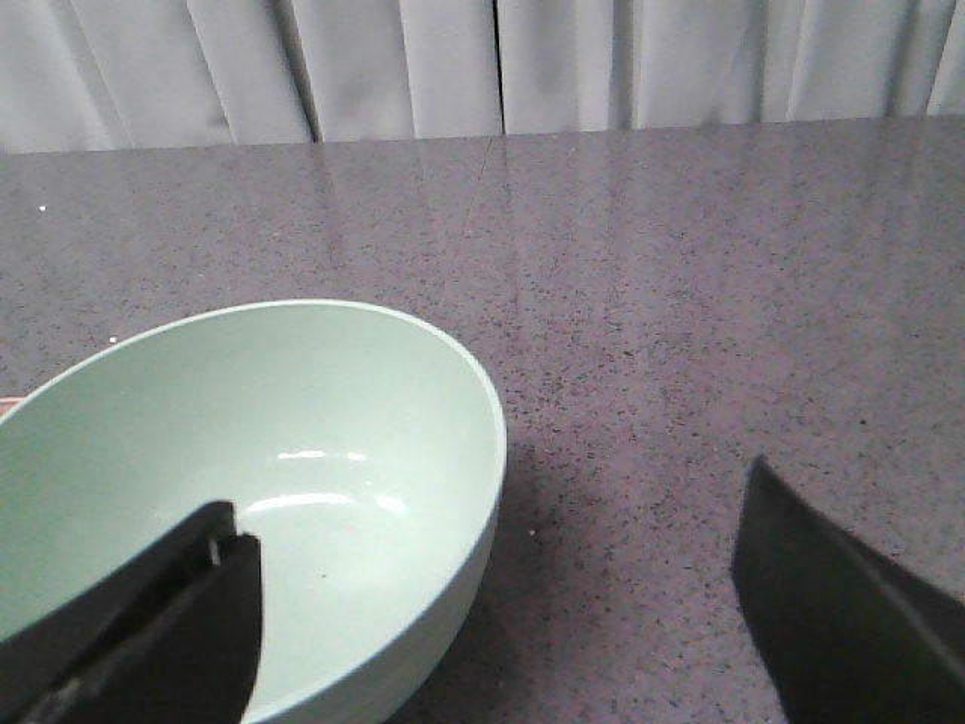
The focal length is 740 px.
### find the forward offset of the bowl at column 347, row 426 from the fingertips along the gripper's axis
21.4 centimeters

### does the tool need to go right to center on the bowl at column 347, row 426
No

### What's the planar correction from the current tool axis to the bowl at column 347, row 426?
6.6 centimeters to the left, 8.7 centimeters down

